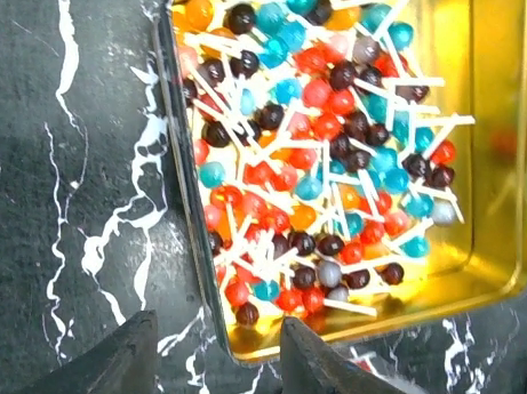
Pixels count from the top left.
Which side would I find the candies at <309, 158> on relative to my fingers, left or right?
Right.
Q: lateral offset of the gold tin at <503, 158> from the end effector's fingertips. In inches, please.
Right: 5.8 inches.
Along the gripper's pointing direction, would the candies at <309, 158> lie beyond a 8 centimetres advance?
Yes.
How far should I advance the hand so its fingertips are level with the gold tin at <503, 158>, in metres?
Around 0.124 metres.
